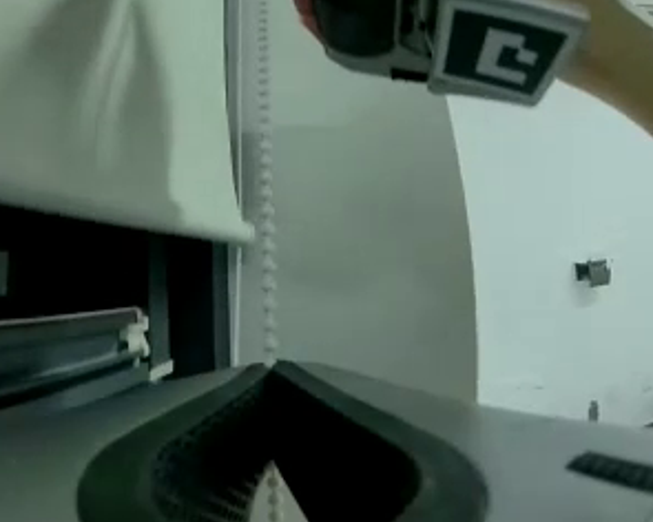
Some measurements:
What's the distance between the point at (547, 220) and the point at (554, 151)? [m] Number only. 0.44
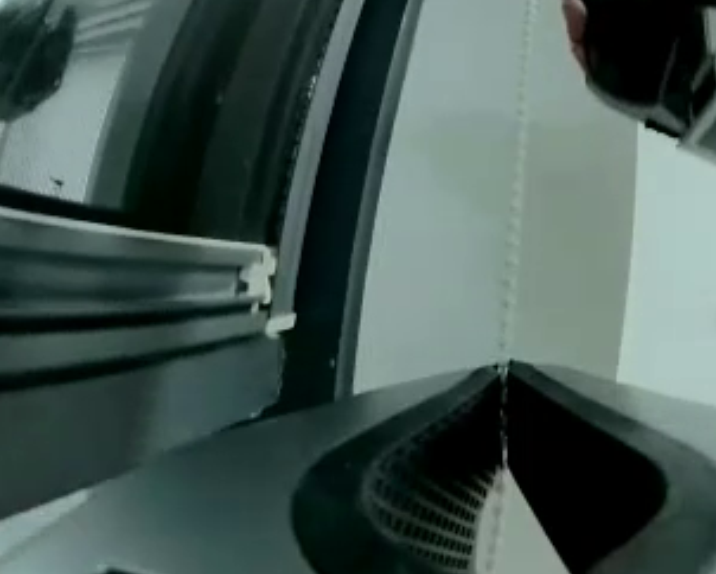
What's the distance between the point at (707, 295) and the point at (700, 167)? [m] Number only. 0.79
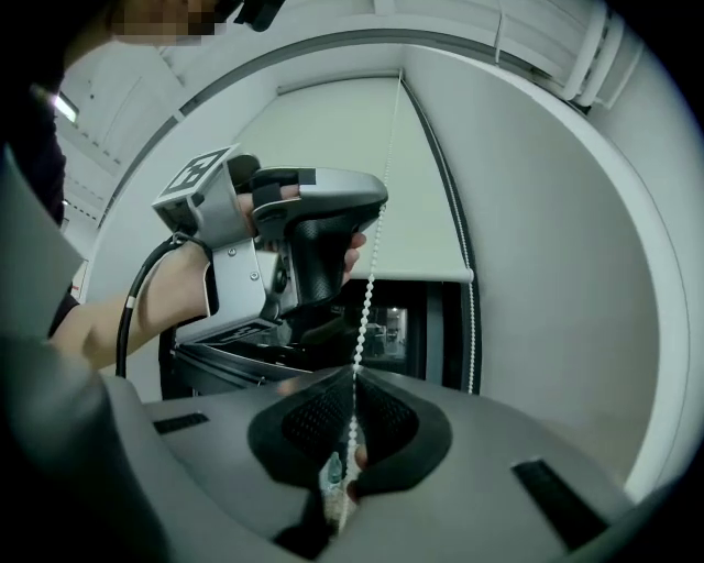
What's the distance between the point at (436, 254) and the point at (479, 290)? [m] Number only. 0.09
